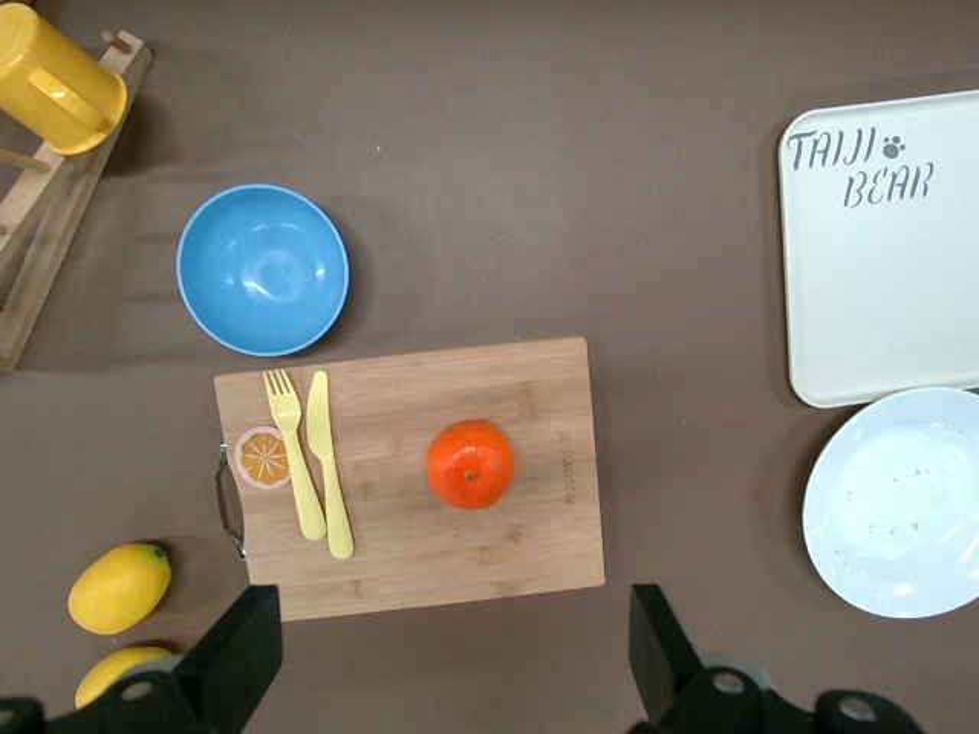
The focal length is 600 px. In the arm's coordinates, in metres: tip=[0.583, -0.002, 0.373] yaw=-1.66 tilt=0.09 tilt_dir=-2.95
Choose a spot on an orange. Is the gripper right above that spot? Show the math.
Orange: pixel (470, 462)
Going straight down, the gripper lands at: (472, 371)
Offset right in the picture: about -0.002 m
Offset up in the picture: about -0.063 m
Picture right, in the arm's axes = (cos(yaw), sin(yaw)) = (cos(-1.66), sin(-1.66)) = (-0.089, -0.996)
Picture up, in the arm's axes = (-sin(yaw), cos(yaw)) = (0.996, -0.089)
Move = offset right * picture right + offset up * picture up = -0.002 * (-0.089, -0.996) + (-0.063) * (0.996, -0.089) = (-0.063, 0.008) m
Target = tip + move = (0.583, -0.002) + (-0.063, 0.008) = (0.520, 0.006) m
Distance to move = sqrt((-0.063)^2 + 0.008^2) = 0.064 m
Lined up (within 0.02 m)? 0.064 >= 0.02, so no
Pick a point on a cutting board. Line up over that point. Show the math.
Cutting board: pixel (426, 551)
Going straight down, the gripper lands at: (472, 371)
Offset right in the picture: about -0.046 m
Offset up in the picture: about -0.166 m
Picture right, in the arm's axes = (cos(yaw), sin(yaw)) = (cos(-1.66), sin(-1.66)) = (-0.089, -0.996)
Picture up, in the arm's axes = (-sin(yaw), cos(yaw)) = (0.996, -0.089)
Move = offset right * picture right + offset up * picture up = -0.046 * (-0.089, -0.996) + (-0.166) * (0.996, -0.089) = (-0.161, 0.061) m
Target = tip + move = (0.583, -0.002) + (-0.161, 0.061) = (0.422, 0.059) m
Distance to move = sqrt((-0.161)^2 + 0.061^2) = 0.172 m
Already lined up (within 0.02 m)? 0.172 >= 0.02, so no
